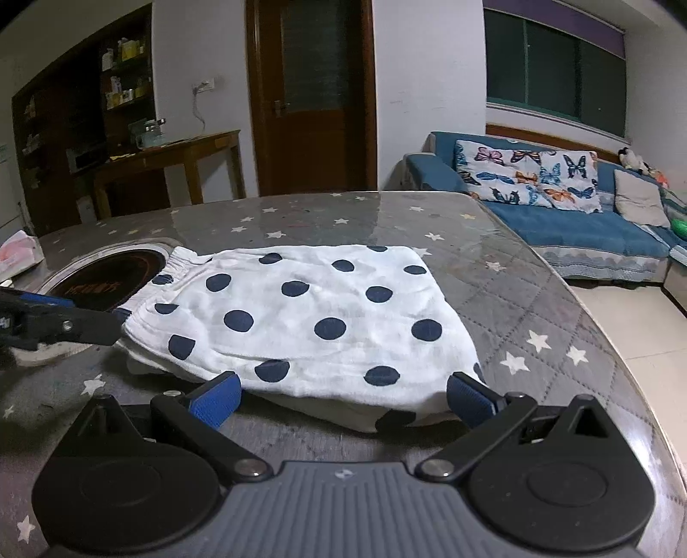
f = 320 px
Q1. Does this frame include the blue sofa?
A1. Yes.

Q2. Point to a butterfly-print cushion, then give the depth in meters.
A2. (524, 176), 1.73 m

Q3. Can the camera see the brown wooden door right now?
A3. Yes.

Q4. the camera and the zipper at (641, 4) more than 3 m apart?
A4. Not visible.

